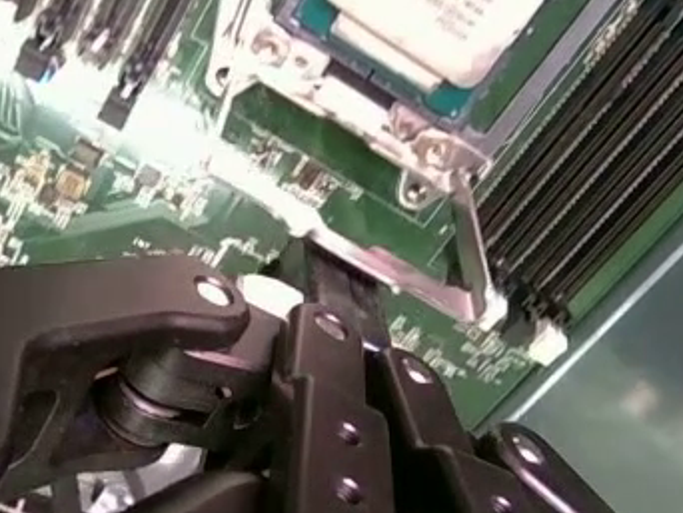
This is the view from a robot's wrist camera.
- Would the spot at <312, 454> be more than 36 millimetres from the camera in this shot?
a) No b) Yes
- b
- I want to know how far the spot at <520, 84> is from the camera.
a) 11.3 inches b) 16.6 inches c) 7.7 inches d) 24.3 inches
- c
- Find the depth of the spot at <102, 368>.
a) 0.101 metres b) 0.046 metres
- a
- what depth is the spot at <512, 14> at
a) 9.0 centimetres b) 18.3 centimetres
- b
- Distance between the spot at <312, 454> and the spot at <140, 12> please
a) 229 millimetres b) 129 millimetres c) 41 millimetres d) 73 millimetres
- b
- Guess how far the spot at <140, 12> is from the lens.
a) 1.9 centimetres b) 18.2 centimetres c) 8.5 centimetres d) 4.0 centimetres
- b
